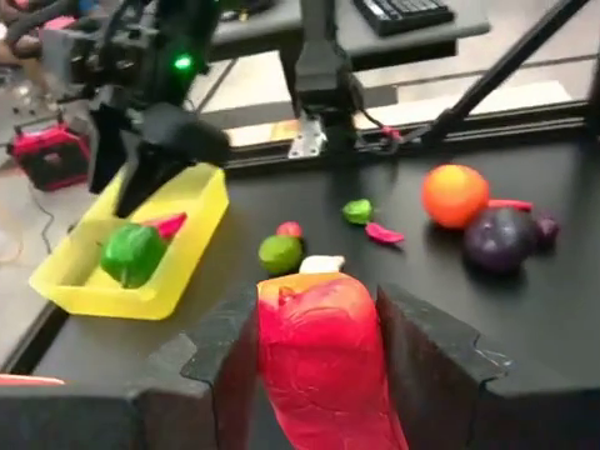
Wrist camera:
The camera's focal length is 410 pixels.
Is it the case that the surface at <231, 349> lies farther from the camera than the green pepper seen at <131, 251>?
No.
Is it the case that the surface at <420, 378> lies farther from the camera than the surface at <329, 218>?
No.
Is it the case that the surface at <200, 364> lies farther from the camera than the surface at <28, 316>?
No.
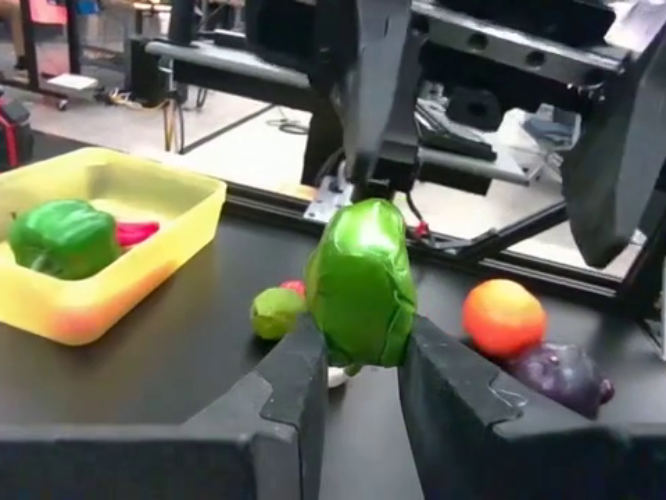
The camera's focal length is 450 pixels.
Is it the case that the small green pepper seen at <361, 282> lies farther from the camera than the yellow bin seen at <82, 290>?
No.
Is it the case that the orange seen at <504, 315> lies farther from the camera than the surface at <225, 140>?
No.
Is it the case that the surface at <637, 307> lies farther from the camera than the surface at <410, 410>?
Yes.
